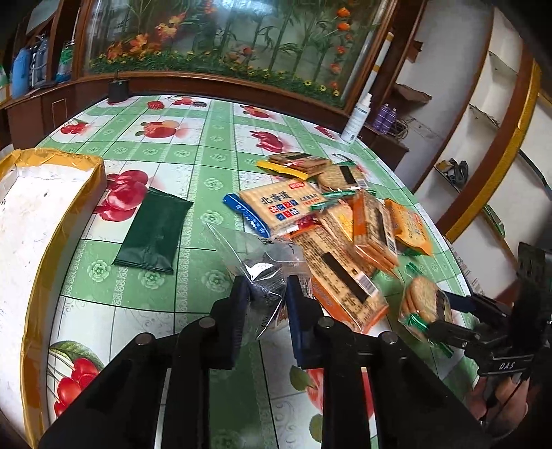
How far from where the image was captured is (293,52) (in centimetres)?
96.5

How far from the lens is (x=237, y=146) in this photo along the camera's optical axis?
333 millimetres

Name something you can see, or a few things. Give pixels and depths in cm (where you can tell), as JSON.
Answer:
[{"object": "clear packet", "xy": [257, 266]}, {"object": "worktop", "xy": [207, 145], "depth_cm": 30.8}, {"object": "dark green packet", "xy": [154, 230], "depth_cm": 16.7}, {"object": "white box", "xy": [31, 221]}]

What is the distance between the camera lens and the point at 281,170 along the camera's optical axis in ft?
0.908

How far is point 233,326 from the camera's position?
3.04 inches

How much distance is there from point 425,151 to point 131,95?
1788 millimetres

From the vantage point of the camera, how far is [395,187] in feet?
1.475

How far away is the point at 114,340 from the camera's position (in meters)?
0.102

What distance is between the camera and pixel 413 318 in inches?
5.45

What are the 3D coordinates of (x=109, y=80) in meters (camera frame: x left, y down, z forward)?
(0.864, -0.812, 0.727)

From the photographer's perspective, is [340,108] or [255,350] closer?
[255,350]

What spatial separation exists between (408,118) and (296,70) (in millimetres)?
1009

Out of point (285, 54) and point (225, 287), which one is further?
point (285, 54)

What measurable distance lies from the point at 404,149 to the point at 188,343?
181.8 cm

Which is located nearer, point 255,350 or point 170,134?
point 255,350

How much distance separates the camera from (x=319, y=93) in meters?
1.155

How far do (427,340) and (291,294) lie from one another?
0.476 feet

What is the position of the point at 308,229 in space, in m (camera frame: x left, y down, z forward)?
(-0.043, 0.003, 0.207)
